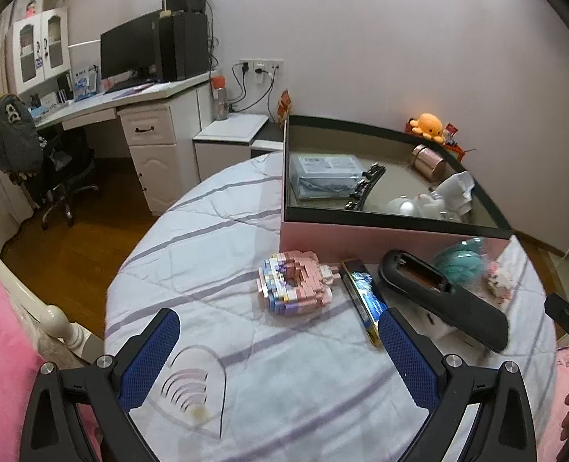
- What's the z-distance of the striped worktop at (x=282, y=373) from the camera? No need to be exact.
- 14 cm
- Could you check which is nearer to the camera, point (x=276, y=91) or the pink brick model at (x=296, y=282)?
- the pink brick model at (x=296, y=282)
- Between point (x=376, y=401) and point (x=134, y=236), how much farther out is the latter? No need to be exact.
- 103 cm
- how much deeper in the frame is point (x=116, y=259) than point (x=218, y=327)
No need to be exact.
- 88 cm
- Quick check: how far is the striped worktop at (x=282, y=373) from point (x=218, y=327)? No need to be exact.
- 6 cm
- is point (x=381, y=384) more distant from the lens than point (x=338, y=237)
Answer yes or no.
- no
